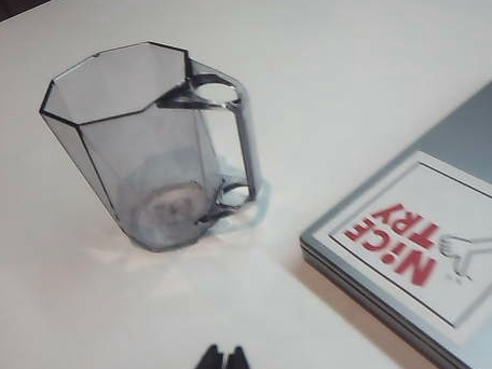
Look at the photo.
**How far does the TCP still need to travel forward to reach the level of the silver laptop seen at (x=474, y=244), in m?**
0.128

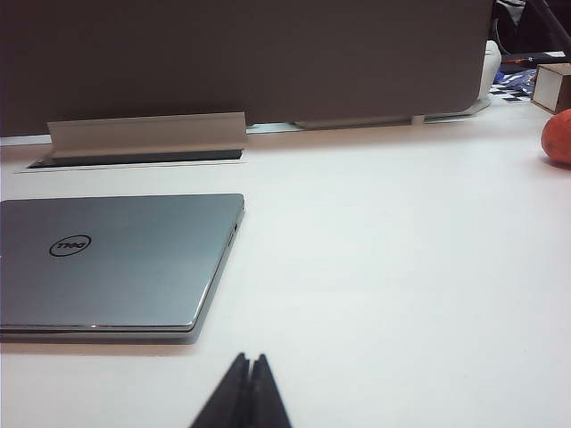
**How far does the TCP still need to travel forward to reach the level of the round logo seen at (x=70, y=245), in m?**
0.274

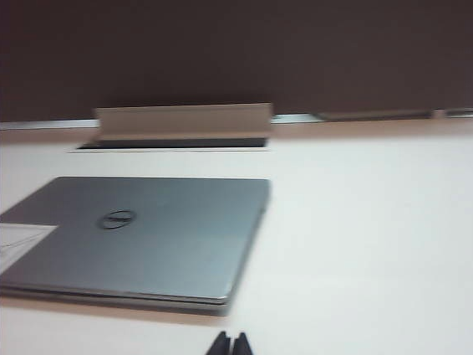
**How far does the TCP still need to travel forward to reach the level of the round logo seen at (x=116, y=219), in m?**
0.296

